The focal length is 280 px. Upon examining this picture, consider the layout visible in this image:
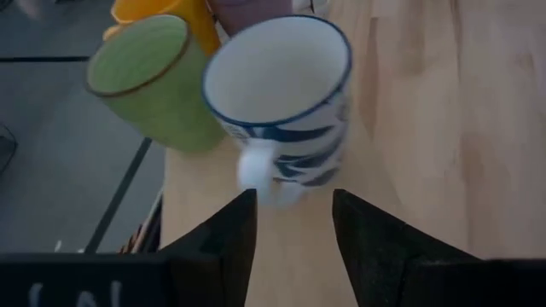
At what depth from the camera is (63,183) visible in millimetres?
1562

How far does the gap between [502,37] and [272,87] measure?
45.3cm

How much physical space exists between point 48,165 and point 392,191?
2.073 m

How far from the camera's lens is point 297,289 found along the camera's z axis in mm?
188

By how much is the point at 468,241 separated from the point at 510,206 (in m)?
0.065

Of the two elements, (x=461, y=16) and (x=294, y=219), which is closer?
(x=294, y=219)

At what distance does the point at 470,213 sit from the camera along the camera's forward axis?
0.317 meters

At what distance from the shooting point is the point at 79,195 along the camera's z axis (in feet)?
4.892

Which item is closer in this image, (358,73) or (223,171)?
(223,171)

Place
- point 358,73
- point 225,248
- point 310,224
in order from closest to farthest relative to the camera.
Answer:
point 225,248, point 310,224, point 358,73

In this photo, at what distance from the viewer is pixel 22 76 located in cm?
227.3

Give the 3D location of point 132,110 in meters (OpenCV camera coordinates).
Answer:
(-0.100, -0.032, 0.193)

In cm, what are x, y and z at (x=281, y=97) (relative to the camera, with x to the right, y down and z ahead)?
(0.4, -3.8, 18.0)

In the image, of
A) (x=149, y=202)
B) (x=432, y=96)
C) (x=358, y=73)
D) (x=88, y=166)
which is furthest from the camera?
(x=88, y=166)

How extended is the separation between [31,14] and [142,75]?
367.5 cm

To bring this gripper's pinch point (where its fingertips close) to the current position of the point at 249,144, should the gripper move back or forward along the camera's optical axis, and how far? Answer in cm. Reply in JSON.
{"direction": "forward", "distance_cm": 3.0}

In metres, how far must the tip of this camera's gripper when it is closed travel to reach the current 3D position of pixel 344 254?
0.025

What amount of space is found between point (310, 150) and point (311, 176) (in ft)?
0.094

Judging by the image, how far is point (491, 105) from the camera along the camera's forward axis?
37.5 centimetres

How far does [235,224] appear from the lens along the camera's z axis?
0.074 meters

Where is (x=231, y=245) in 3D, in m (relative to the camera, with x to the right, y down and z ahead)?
(-0.010, 0.021, 0.065)

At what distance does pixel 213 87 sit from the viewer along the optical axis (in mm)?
158

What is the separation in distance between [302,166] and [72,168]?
1.886 metres

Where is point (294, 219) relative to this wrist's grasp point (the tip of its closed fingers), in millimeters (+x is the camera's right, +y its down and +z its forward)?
(5, 30, 104)

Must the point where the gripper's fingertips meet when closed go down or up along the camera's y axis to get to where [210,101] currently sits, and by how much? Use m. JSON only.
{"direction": "up", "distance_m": 0.049}

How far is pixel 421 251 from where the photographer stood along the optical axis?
0.061 metres

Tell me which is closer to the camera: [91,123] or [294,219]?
[294,219]
